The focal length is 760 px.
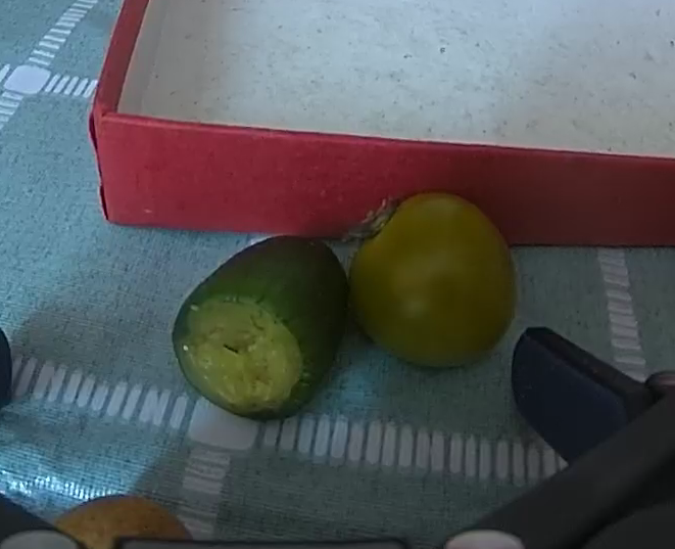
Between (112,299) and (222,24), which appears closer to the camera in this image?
(112,299)

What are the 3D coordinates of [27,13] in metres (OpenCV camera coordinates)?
(-0.112, -0.092, 0.247)

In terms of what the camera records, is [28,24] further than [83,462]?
Yes

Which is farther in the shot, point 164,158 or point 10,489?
point 164,158

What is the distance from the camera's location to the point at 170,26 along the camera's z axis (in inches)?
9.47

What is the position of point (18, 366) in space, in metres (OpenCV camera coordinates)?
(-0.067, 0.021, 0.151)

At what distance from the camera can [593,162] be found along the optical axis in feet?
0.539

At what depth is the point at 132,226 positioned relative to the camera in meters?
0.182

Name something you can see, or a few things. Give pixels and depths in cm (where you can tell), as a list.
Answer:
- brown kiwi (119,522)
- cut green fruit (263,337): 13.8 cm
- green tomato (432,276): 14.8 cm
- red box (385,179): 16.5 cm

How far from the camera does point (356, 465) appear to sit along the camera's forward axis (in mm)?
147

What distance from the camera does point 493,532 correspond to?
71mm

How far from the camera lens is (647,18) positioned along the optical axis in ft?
0.939

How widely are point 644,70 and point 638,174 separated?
0.366 ft

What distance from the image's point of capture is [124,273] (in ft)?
0.567

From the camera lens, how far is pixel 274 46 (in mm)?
239

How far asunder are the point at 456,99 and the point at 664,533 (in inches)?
7.16

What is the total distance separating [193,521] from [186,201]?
0.073m
